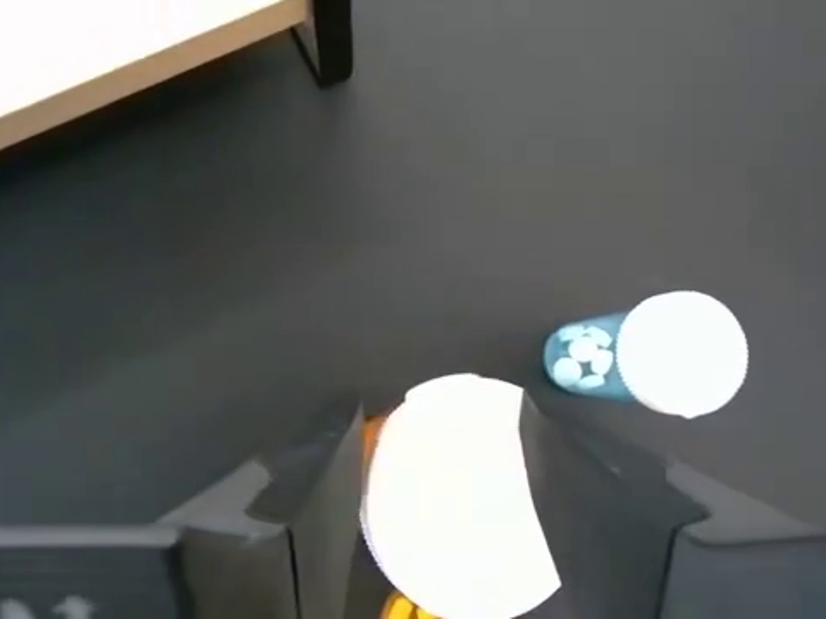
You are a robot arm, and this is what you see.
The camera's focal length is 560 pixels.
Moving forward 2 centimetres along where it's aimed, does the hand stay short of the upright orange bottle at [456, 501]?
nope
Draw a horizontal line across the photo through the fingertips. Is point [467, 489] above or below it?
below
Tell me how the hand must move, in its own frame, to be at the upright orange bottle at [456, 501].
right: 0.4 centimetres, down: 2.9 centimetres, forward: 0.9 centimetres
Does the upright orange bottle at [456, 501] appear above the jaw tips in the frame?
nope
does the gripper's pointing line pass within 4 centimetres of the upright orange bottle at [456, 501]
yep
